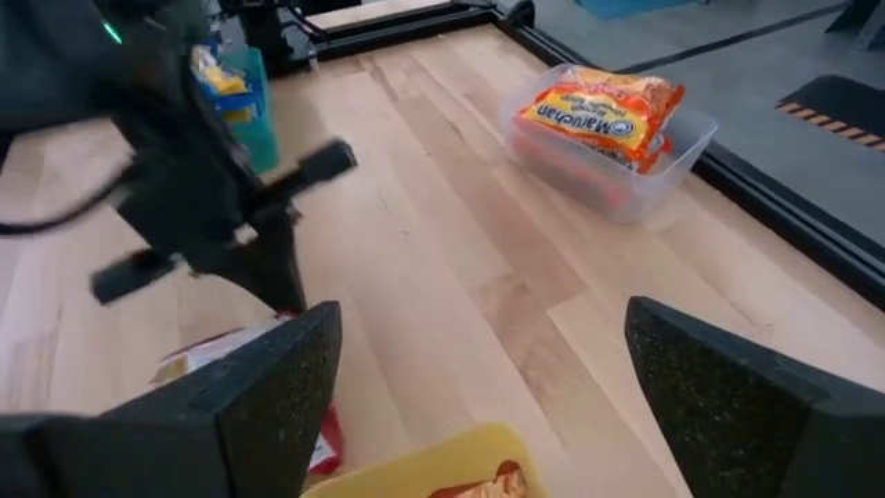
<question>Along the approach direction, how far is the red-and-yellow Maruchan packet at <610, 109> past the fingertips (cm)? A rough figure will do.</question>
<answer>34 centimeters</answer>
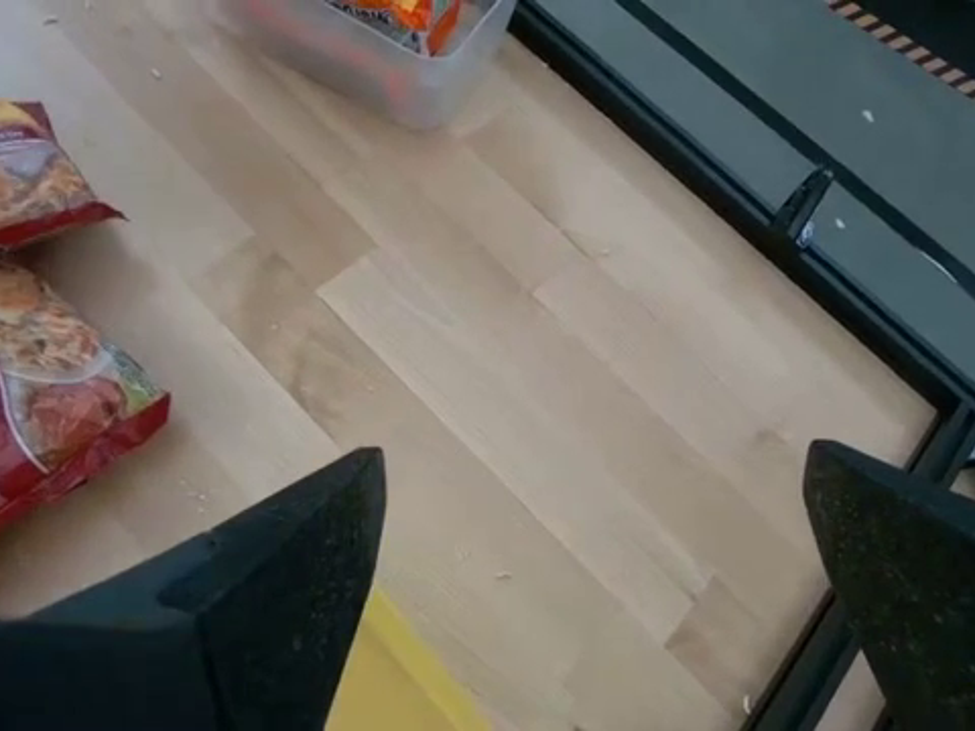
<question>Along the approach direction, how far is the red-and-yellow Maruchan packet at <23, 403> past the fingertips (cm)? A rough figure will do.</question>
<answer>15 centimeters</answer>
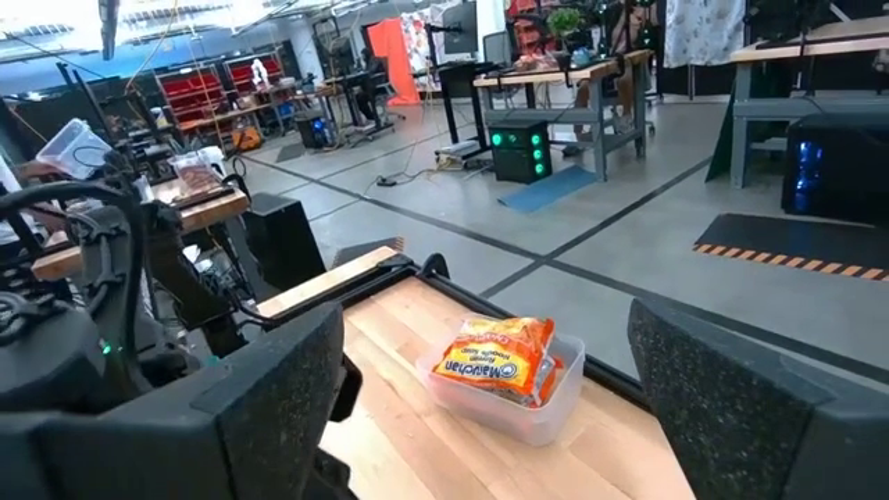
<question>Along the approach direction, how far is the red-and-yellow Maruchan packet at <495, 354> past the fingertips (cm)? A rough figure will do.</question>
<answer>36 centimeters</answer>
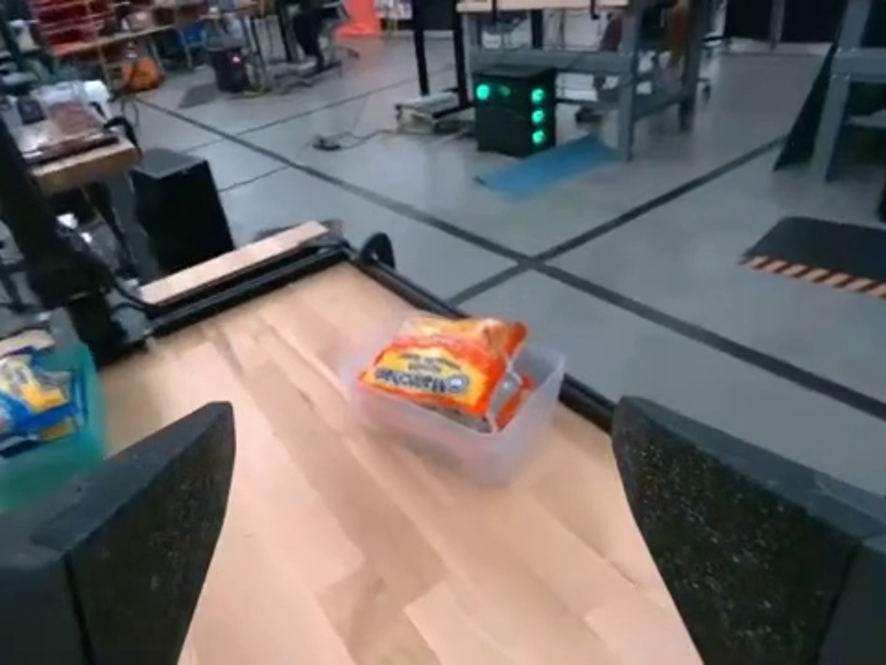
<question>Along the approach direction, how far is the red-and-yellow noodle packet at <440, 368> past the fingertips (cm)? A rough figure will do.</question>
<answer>38 centimeters</answer>
